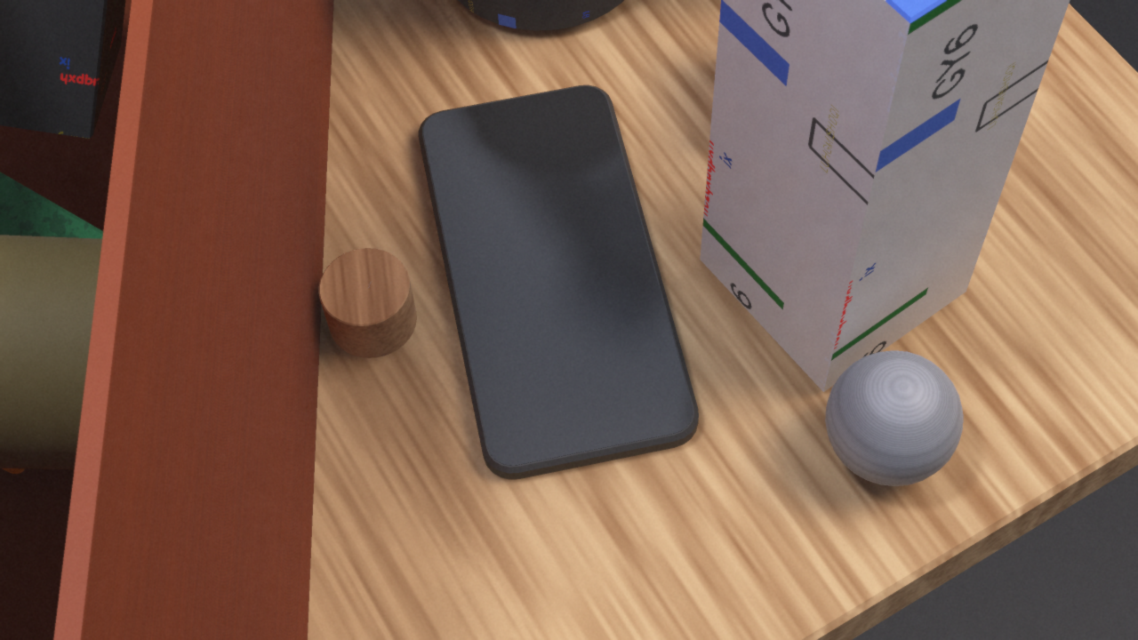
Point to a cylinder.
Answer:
(368,302)

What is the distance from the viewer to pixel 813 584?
515 mm

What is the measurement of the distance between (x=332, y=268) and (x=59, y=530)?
0.400 ft

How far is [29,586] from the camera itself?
51.9cm

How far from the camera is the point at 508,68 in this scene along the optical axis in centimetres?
62.1

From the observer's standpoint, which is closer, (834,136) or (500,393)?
(834,136)

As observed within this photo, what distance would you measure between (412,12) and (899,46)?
28.4 centimetres

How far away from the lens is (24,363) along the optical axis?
395 mm

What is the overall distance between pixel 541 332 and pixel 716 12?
0.160 metres

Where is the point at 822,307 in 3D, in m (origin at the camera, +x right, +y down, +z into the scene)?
(0.079, -0.004, 0.512)

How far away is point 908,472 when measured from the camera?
50.6 centimetres

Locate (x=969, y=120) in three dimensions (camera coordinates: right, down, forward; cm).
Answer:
(11.1, -5.5, 45.3)

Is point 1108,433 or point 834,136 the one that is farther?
point 1108,433

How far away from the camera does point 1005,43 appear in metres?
0.430

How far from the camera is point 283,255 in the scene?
1.639ft

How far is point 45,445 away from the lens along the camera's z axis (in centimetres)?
40.6

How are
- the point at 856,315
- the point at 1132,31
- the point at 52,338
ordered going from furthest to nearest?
the point at 1132,31
the point at 856,315
the point at 52,338

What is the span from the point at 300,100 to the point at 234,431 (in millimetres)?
166
